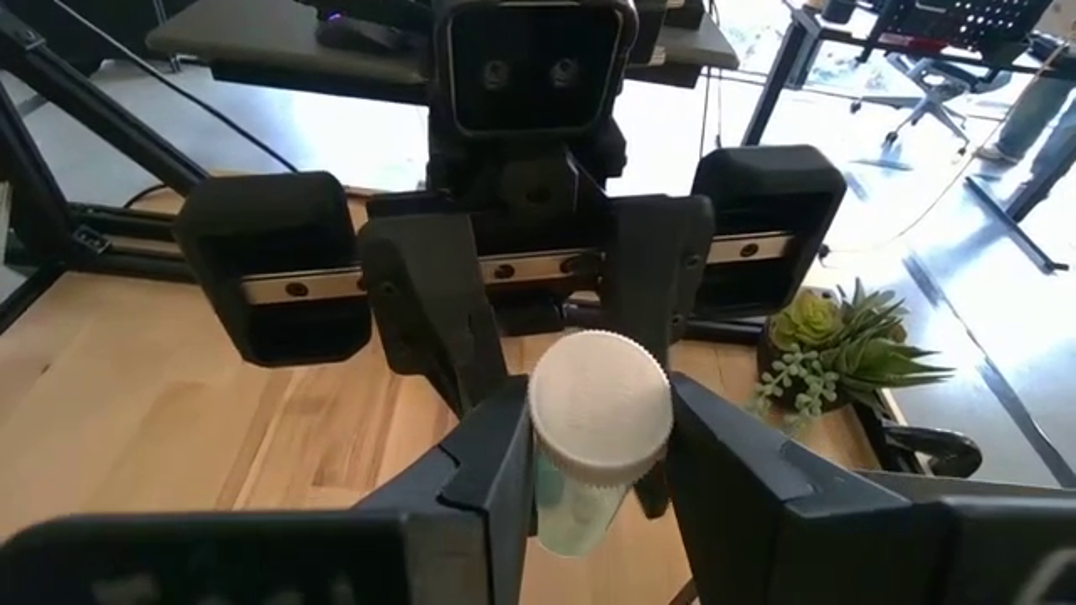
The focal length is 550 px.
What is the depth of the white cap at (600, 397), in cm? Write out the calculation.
Physical size ≈ 2.7 cm
Edges: (600, 331), (600, 484)
Apparent size = 484 − 331 = 153 px
Depth = focal length × physical size / apparent size = 550 × 2.7 / 153 = 9.7 cm
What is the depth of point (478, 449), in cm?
7.2
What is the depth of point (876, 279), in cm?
216.7
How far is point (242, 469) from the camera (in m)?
0.38
